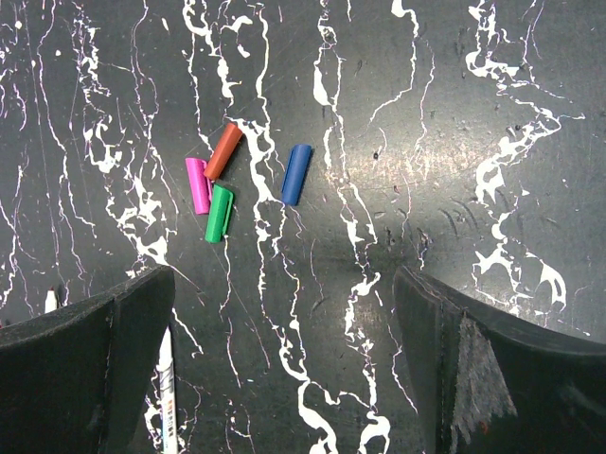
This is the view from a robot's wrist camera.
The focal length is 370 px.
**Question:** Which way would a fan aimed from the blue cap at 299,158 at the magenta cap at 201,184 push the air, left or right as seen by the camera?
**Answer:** left

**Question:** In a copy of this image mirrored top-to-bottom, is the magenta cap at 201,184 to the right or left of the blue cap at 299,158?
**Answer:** left

